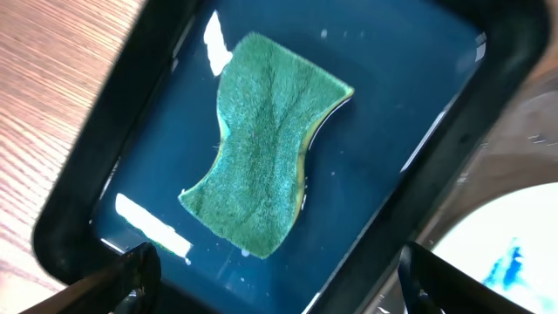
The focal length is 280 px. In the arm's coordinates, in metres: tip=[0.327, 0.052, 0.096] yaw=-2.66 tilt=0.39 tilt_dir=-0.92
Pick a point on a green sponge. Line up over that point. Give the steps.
Green sponge: pixel (280, 94)
Going straight down, the gripper lands at: (286, 206)
Offset right in the picture ≈ -0.004 m
Offset up in the picture ≈ 0.064 m
Picture right, in the arm's axes = (cos(yaw), sin(yaw)) = (cos(-2.66), sin(-2.66)) = (-0.886, -0.463)
Picture up, in the arm's axes = (-sin(yaw), cos(yaw)) = (0.463, -0.886)
Move = offset right × picture right + offset up × picture up = -0.004 × (-0.886, -0.463) + 0.064 × (0.463, -0.886) = (0.033, -0.055) m
Target = tip + move = (0.327, 0.052) + (0.033, -0.055) = (0.360, -0.003) m
Distance to move = √(0.033² + (-0.055)²) = 0.064 m
Lined up before moving (within 0.02 m)? 0.064 ≥ 0.02, so no
